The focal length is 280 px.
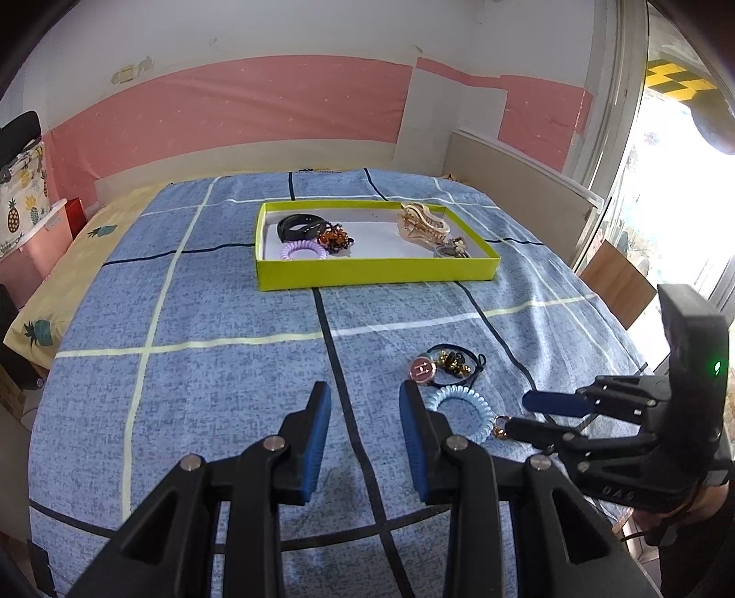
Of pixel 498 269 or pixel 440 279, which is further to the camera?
pixel 498 269

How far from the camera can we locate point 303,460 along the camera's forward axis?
0.240ft

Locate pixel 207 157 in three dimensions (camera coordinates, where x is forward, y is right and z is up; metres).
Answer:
(1.094, -0.786, 0.796)

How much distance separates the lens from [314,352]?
0.709 feet

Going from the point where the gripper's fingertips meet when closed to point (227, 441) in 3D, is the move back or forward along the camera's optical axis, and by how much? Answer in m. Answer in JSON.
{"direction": "forward", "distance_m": 0.021}

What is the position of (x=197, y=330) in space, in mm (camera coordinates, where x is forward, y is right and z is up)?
(212, -143, -13)

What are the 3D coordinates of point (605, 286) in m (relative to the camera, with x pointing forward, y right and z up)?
(0.724, 0.858, 0.104)

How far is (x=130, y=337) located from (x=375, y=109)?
145.7 cm

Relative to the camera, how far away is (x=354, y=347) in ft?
0.739

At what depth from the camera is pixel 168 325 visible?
211mm

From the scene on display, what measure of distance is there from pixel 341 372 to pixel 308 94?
4.561ft

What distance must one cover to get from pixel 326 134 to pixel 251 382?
139.4 cm

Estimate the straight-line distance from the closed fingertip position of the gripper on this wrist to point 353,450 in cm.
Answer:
5.8

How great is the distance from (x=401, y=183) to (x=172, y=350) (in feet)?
1.739

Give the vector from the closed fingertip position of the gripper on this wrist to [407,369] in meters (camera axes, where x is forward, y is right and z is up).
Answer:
(0.086, 0.034, -0.006)

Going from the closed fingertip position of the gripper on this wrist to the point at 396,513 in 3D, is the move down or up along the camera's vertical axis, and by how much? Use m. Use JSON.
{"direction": "down", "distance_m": 0.079}

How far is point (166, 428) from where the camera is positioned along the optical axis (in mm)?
146

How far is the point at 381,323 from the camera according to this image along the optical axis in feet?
0.819

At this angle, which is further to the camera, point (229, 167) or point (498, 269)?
point (229, 167)

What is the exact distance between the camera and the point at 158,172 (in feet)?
3.400

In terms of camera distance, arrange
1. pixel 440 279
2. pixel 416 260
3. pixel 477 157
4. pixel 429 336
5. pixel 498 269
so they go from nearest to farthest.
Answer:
pixel 429 336
pixel 416 260
pixel 440 279
pixel 498 269
pixel 477 157

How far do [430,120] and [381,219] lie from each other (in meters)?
1.273

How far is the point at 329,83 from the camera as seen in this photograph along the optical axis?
100.4 cm

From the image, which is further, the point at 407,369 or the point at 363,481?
the point at 407,369

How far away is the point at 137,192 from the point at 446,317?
5.332ft

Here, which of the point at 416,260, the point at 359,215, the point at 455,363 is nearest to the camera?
the point at 455,363

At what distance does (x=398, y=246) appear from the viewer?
352mm
